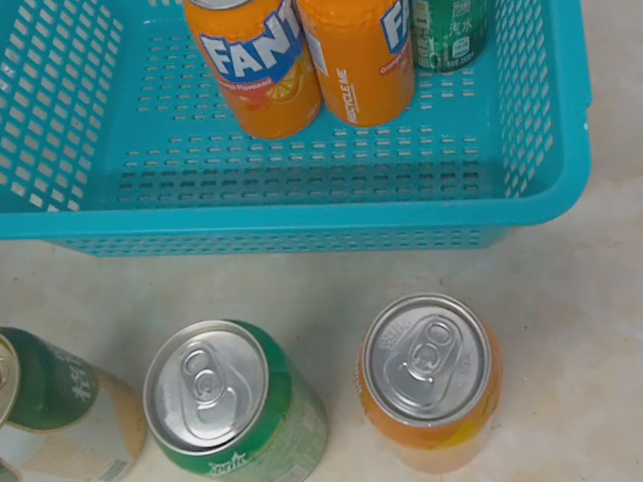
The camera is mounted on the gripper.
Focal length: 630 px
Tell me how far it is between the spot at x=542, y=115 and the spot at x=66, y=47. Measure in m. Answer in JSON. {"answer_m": 0.316}
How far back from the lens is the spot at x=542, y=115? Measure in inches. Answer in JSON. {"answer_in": 12.9}
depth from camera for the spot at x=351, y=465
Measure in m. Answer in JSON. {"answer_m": 0.353}
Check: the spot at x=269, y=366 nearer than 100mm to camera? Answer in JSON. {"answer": false}
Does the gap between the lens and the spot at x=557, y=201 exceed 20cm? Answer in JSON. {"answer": true}
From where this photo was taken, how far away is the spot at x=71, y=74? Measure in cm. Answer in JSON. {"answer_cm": 44.6}
